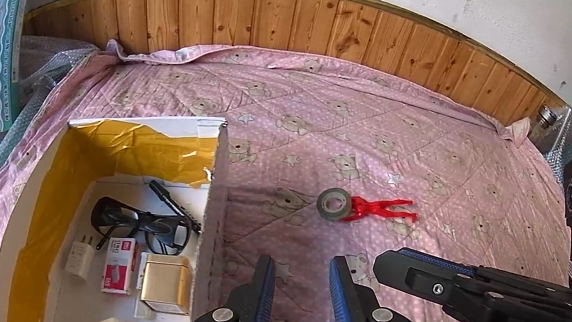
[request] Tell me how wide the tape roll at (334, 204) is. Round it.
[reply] That'd be about 2 inches.
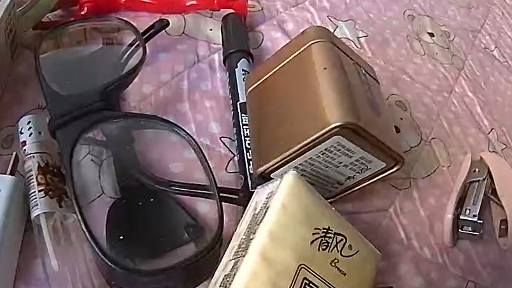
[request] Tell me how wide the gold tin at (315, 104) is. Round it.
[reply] That'd be about 2 inches.
